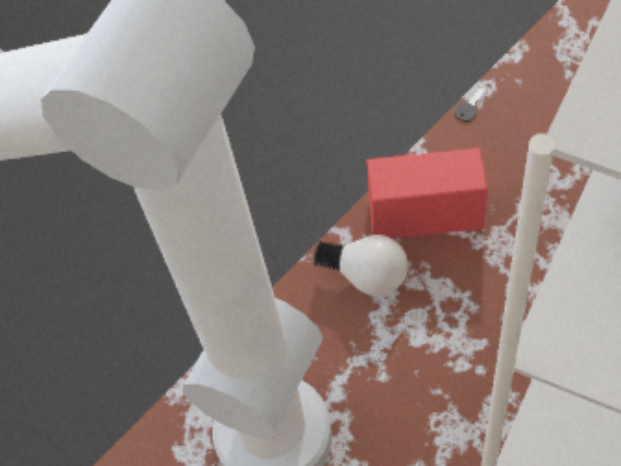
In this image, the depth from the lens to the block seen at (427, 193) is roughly 44.5 inches.
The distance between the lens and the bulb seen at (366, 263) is 44.1 inches.
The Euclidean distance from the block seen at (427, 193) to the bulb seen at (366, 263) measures 3.5 inches.
